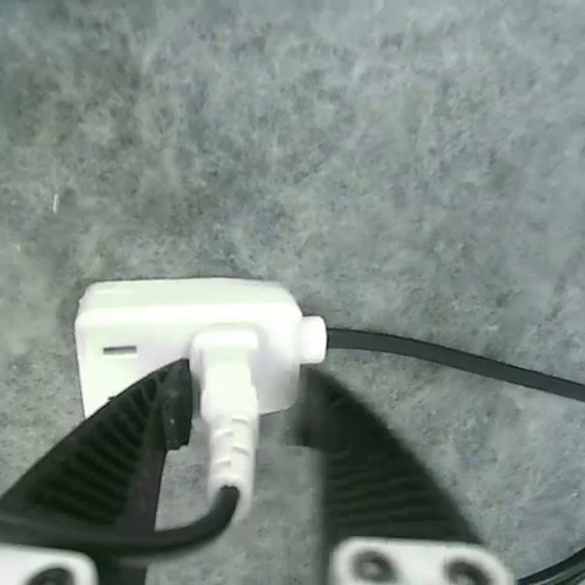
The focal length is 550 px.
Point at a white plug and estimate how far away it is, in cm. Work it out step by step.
Position in the image: (246, 338)
Endpoints: (78, 312), (275, 410)
Apparent size = √((275 - 78)² + (410 - 312)²) = 220 px
True size ≈ 5.0 cm
Distance from the camera = focal length × true size / apparent size = 550 × 5.0 / 220 = 12.5 cm
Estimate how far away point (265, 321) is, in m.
0.121
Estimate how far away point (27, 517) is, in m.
0.073
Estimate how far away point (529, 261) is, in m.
0.132
